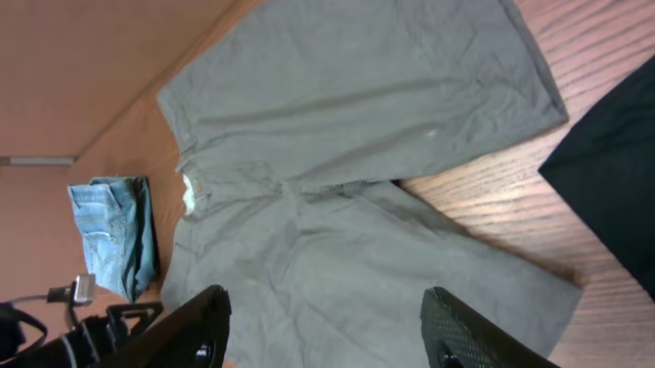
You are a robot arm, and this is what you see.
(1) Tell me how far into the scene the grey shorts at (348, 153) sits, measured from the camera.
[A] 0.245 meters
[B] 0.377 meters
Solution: B
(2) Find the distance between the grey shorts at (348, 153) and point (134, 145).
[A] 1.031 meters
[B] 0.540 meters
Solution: B
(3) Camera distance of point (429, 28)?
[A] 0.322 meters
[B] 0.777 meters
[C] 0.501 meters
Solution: A
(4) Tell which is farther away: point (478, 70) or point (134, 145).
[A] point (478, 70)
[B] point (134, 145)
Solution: B
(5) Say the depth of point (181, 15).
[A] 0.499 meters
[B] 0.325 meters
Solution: A
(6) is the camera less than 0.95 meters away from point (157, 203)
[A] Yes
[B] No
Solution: A
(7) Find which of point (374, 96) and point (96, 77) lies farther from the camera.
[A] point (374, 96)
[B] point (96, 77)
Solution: B
